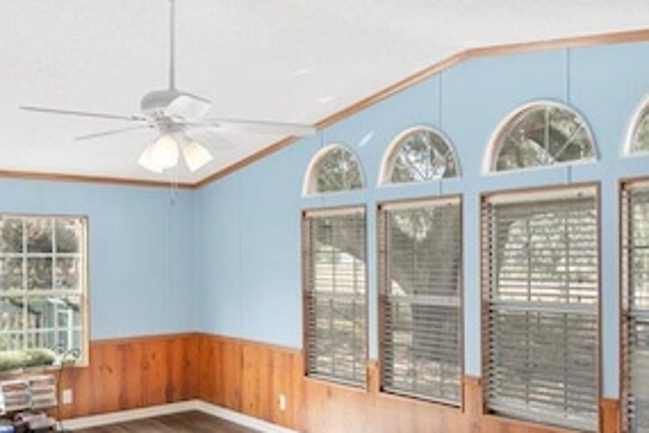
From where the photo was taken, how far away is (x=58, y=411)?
656 centimetres

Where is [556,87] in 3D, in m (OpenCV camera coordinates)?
(1.39, -0.76, 4.30)

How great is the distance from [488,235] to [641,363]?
4.06 ft

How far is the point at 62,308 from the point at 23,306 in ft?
1.20

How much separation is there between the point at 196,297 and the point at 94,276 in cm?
115

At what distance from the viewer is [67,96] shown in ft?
15.8

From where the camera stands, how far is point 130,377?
7039 mm

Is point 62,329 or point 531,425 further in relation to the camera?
point 62,329

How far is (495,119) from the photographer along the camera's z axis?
462cm

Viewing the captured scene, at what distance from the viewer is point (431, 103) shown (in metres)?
5.08

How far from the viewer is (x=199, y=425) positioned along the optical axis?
672 centimetres

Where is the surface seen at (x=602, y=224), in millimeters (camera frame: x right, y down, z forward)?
(1562, 50, 4004)

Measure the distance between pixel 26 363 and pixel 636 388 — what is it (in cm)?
477

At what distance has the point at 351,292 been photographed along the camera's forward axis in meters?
5.69

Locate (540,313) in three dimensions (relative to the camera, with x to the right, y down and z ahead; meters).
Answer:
(1.33, 0.60, 4.34)

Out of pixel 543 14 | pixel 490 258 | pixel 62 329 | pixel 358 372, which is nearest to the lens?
pixel 543 14

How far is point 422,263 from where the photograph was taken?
16.8 ft

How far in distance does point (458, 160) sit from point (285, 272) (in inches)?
83.2

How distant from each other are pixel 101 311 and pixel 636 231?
496 centimetres

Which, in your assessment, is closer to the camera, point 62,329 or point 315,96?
point 315,96

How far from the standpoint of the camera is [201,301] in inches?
297

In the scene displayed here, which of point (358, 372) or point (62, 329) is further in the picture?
point (62, 329)

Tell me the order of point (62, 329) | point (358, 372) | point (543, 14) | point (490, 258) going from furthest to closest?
point (62, 329) > point (358, 372) > point (490, 258) > point (543, 14)
